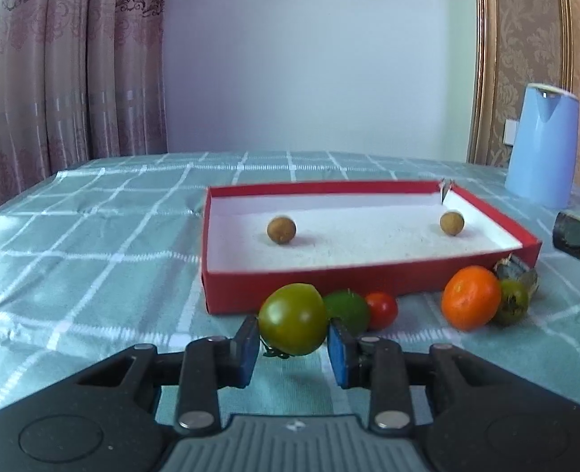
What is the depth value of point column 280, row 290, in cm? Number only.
15.4
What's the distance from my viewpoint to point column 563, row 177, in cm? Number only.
47.0
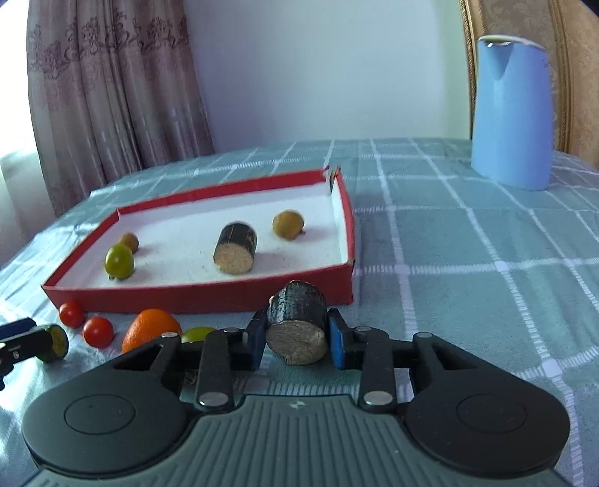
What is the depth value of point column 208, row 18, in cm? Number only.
95.1
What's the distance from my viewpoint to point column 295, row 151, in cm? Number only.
56.9
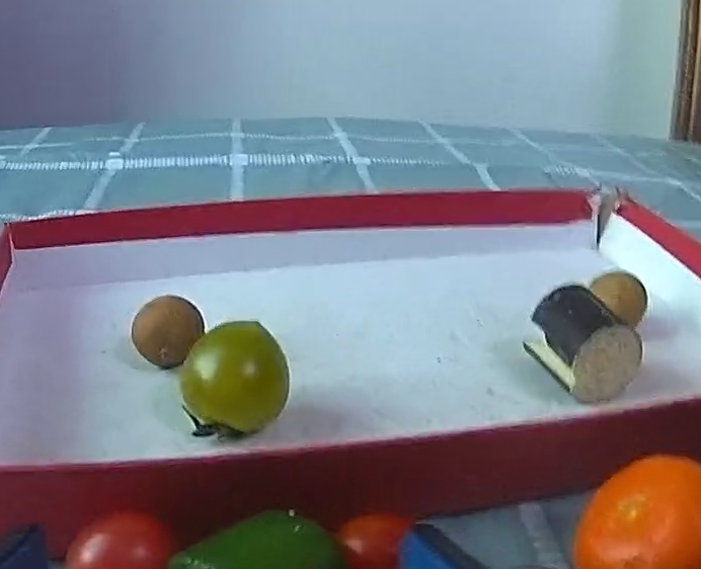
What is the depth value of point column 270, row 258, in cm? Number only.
36.1
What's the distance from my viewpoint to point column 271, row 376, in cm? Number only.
23.1
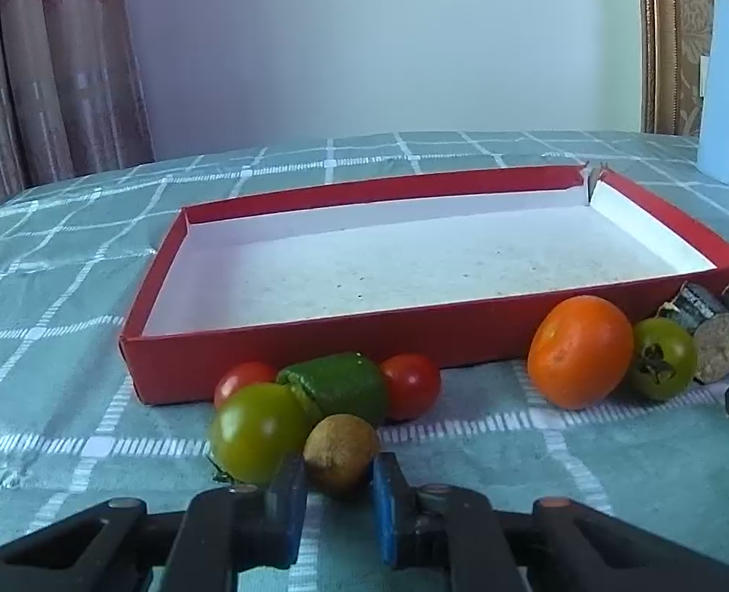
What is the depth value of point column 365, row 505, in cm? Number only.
16.0
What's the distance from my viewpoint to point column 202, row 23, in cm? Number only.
118.8
